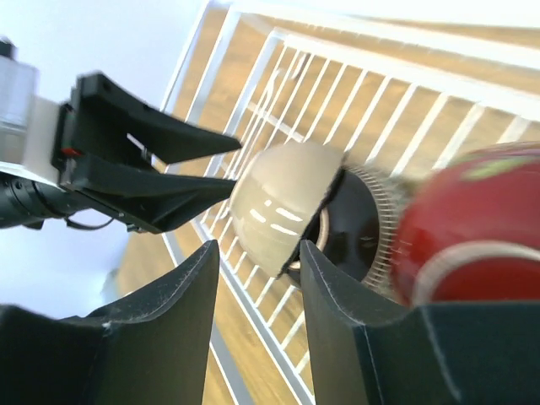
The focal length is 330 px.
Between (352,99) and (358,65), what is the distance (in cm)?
3.3

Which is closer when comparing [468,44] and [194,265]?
[194,265]

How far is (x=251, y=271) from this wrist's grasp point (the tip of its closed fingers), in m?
0.289

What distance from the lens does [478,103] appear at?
24.9 cm

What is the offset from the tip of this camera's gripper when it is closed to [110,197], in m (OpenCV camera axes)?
(-0.105, -0.025, 0.077)

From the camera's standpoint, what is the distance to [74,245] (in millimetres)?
831

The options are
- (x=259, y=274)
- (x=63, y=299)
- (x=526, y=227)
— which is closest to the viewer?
(x=526, y=227)

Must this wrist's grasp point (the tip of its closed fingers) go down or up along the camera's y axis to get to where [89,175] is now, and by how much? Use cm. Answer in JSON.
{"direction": "up", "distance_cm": 3.7}

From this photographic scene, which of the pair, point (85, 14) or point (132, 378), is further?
point (85, 14)

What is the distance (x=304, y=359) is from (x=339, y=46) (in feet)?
1.122

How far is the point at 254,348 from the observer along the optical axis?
0.399 meters

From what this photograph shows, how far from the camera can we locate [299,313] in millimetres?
353

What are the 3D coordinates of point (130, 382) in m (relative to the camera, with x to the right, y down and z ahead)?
(-0.026, 0.033, 0.060)

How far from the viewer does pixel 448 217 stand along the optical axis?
0.127 meters

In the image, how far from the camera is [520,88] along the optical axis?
229 mm

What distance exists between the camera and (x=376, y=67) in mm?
321

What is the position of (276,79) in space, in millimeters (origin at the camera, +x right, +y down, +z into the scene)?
(6, -173, 458)

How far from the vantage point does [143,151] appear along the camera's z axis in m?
0.282

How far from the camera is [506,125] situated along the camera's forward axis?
232mm

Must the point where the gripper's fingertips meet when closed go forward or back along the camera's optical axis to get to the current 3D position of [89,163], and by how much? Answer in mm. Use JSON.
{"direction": "forward", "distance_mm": 53}

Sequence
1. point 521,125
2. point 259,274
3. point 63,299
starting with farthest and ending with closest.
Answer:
point 63,299 → point 259,274 → point 521,125

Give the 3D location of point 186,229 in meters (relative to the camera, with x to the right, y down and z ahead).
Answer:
(-0.152, 0.044, 0.590)

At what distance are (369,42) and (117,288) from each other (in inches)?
31.71

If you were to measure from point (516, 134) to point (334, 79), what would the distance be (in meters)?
0.199

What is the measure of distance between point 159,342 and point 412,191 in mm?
254

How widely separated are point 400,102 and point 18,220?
0.337 m

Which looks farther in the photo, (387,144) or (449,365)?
(387,144)
